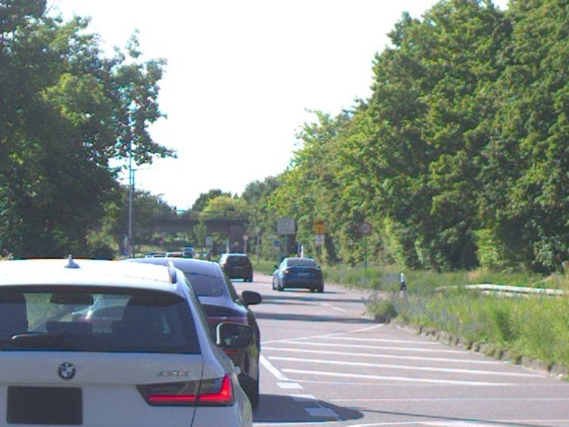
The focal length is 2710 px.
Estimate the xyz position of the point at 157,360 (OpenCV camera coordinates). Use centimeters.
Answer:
(-57, 66, 1223)

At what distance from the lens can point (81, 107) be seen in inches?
3051

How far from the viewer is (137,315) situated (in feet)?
40.6

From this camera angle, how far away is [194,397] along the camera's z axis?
1229 centimetres

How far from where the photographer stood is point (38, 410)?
12.2 meters

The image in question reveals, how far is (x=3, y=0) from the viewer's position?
246 feet

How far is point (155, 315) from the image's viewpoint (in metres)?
12.4

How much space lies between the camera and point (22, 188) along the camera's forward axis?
7638 centimetres

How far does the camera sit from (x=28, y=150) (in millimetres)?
74960

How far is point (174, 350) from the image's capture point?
12272 mm
